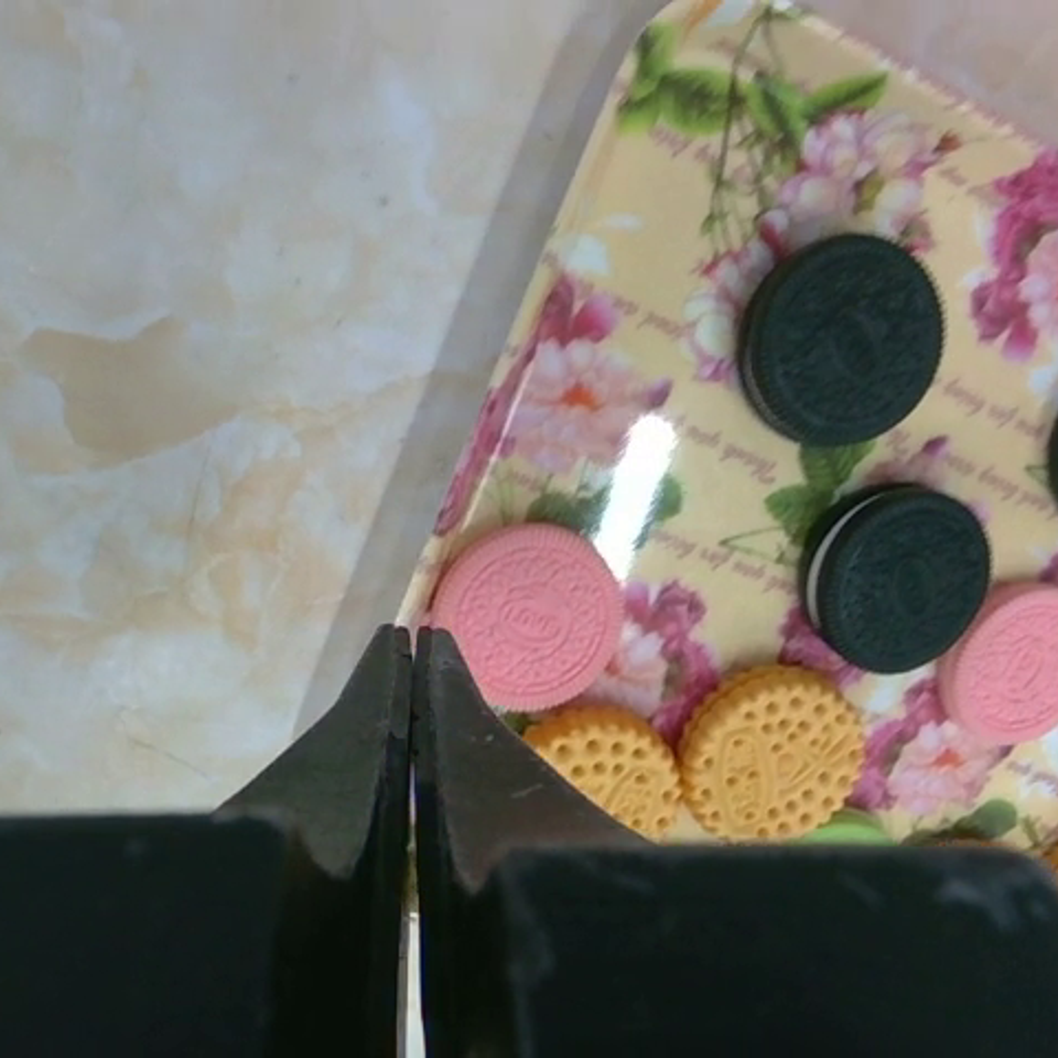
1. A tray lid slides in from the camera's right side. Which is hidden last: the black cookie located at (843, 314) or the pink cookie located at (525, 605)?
the pink cookie
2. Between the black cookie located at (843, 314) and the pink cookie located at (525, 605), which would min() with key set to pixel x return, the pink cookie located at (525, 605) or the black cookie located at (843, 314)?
the pink cookie
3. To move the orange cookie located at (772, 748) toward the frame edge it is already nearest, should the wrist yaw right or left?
left
